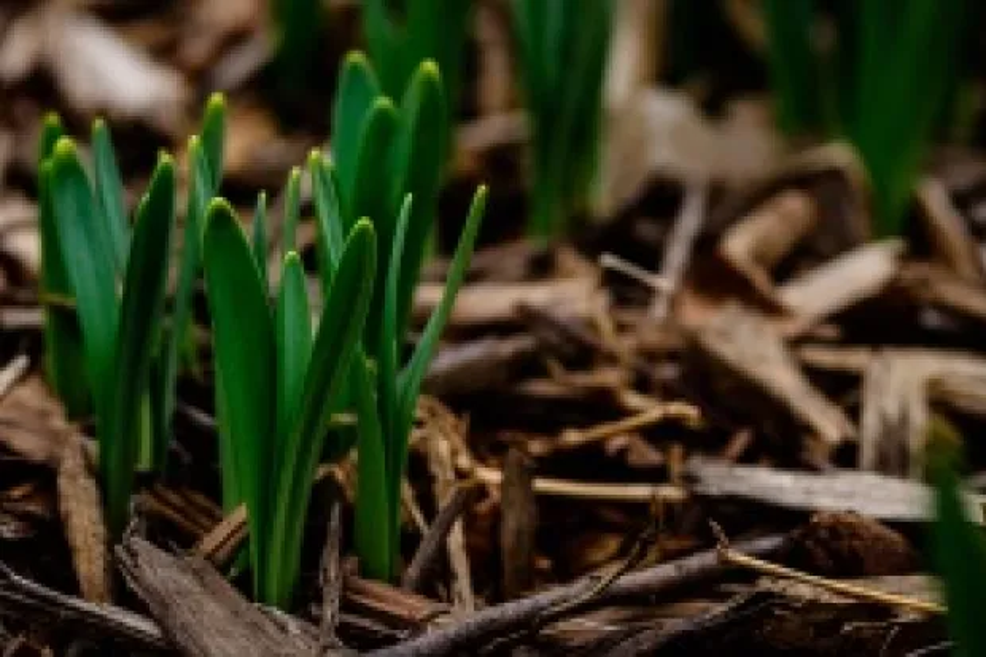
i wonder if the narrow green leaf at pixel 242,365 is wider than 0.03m No
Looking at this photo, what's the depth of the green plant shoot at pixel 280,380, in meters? ~0.502m
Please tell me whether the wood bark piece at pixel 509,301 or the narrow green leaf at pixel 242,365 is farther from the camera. The wood bark piece
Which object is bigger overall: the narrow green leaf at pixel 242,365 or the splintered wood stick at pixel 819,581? The narrow green leaf
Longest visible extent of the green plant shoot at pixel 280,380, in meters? ~0.083m
